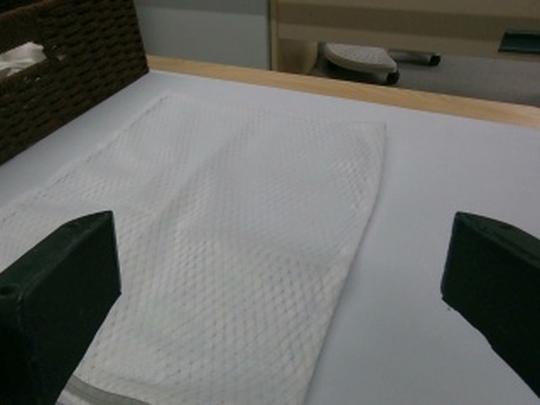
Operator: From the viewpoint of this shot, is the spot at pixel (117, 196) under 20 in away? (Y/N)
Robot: Y
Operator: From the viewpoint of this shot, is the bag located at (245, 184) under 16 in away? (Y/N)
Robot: Y
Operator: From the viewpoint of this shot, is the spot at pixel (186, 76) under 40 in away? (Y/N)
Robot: Y
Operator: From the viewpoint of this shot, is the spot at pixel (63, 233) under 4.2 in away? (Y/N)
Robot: Y
